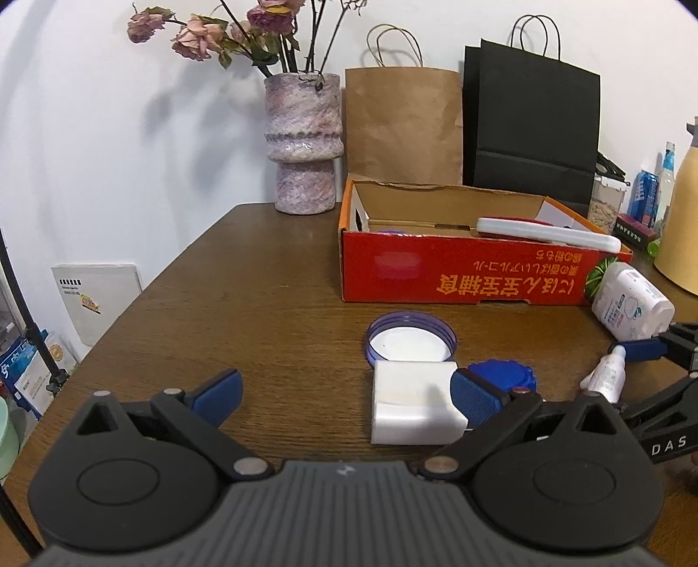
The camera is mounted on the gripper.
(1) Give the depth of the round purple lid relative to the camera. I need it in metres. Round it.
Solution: 0.25
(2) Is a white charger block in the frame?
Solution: Yep.
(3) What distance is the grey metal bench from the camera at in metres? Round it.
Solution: Not found.
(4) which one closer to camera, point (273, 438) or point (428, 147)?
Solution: point (273, 438)
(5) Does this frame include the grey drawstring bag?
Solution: Nope.
